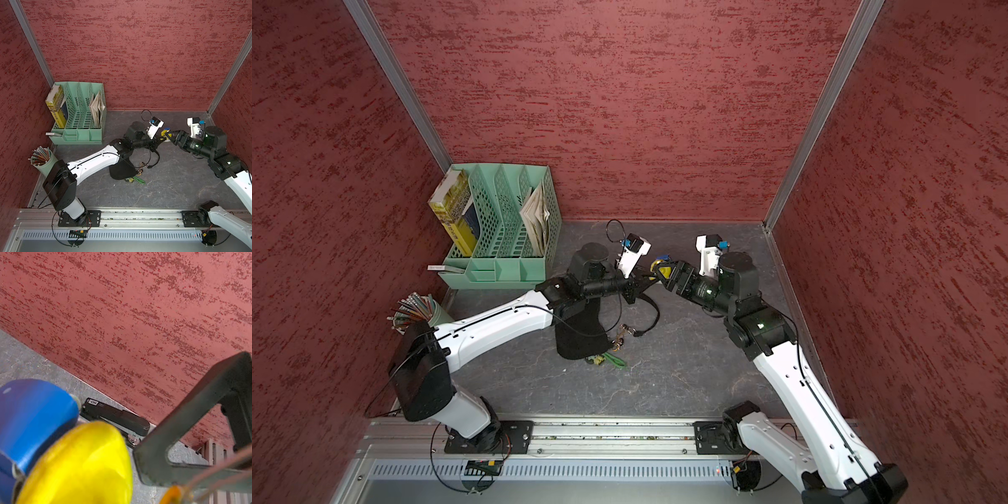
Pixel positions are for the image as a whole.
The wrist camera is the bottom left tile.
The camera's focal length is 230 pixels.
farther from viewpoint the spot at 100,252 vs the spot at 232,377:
spot at 100,252
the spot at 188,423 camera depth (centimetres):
10.8
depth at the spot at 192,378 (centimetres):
59.9
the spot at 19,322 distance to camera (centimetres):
64.5
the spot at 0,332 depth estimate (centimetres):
58.5
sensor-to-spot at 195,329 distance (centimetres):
55.0
